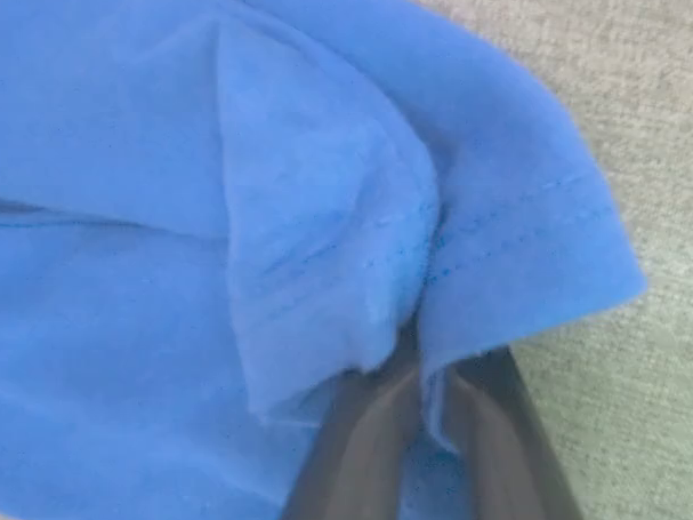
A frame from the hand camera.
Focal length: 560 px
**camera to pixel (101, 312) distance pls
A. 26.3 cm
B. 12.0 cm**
B

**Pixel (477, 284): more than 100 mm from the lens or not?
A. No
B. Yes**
A

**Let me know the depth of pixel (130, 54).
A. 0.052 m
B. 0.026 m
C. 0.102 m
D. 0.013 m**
C

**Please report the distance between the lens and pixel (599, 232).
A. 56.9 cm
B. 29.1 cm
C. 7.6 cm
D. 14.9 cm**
C

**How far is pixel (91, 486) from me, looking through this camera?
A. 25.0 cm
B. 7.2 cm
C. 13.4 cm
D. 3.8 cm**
C

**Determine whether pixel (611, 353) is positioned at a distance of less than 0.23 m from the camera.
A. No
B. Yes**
B

